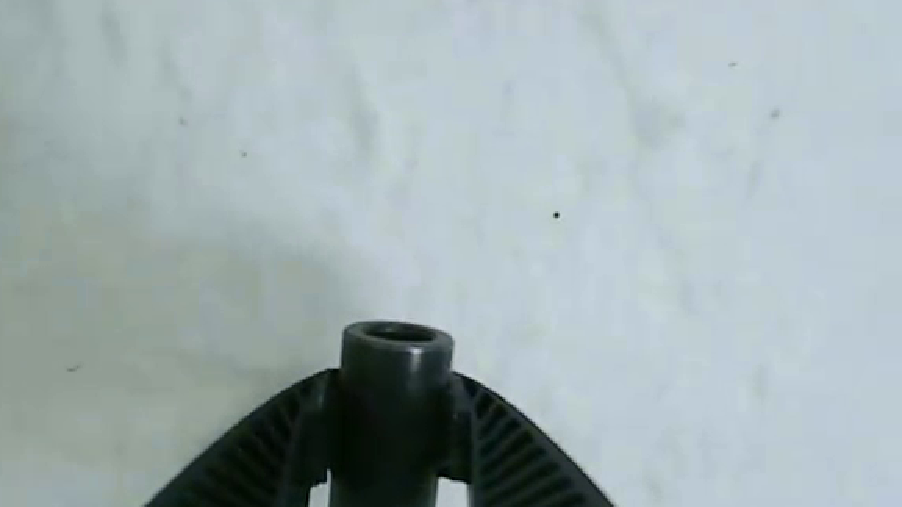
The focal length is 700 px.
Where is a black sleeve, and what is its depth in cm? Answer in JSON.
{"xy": [394, 437], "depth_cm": 11.9}
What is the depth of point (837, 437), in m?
0.166
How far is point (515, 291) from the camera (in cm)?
15.5
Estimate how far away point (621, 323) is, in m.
0.158
